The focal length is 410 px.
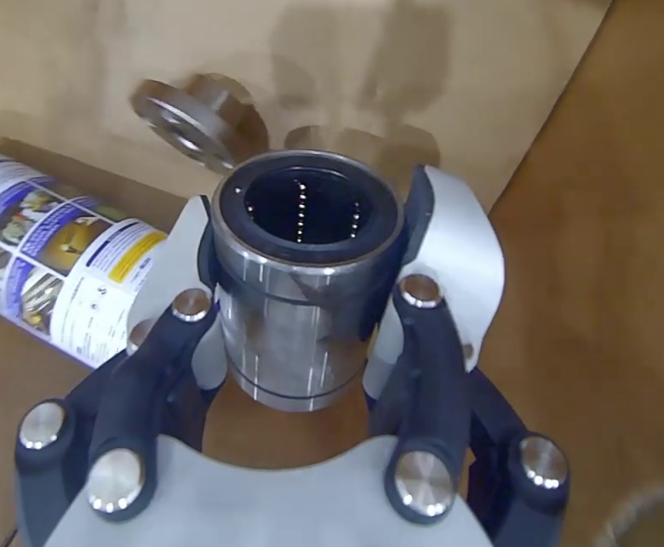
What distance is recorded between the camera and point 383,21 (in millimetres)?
148

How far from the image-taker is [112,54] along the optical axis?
0.16 metres

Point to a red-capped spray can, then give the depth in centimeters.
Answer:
(14, 243), 15.1 centimeters

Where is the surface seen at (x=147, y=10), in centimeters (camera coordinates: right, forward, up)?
(-7.8, 14.8, 11.0)

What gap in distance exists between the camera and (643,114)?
123mm

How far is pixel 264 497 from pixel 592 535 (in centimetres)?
9.0

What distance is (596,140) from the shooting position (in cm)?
14.1

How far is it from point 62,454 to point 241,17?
6.19 inches

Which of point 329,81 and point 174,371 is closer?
point 174,371

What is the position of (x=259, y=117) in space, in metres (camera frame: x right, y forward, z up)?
(-0.033, 0.168, 0.067)

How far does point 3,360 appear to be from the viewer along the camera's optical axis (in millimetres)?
175

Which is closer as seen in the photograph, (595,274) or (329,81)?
(595,274)

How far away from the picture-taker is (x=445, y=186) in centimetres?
9.9

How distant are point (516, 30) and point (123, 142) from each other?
18.2 cm

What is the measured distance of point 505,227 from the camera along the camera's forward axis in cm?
18.3

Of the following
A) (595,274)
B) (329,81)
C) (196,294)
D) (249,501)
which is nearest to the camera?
(249,501)

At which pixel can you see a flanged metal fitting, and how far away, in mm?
(197, 117), 137 mm

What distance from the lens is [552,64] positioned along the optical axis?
154 mm

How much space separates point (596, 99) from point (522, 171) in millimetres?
42
